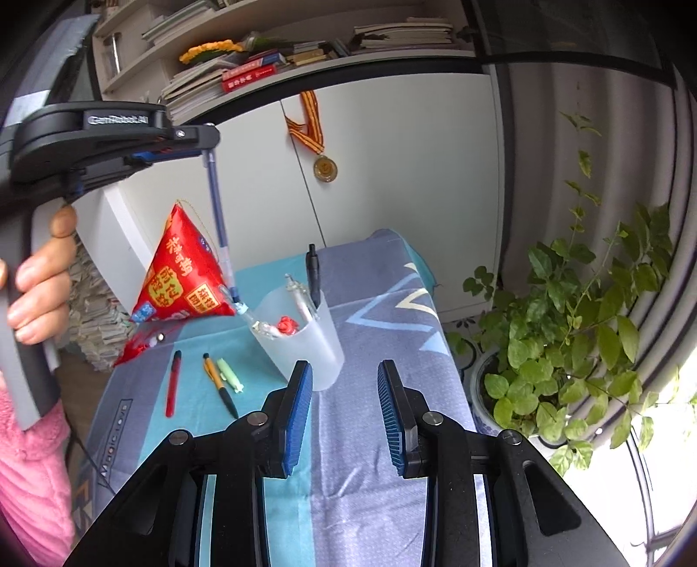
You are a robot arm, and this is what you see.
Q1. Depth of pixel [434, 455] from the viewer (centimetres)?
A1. 6.2

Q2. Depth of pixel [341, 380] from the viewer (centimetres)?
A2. 28.0

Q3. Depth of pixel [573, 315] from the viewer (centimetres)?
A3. 30.0

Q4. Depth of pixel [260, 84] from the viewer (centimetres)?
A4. 44.6

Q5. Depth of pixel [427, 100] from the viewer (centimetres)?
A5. 47.6

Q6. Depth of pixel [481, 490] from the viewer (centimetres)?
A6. 15.6

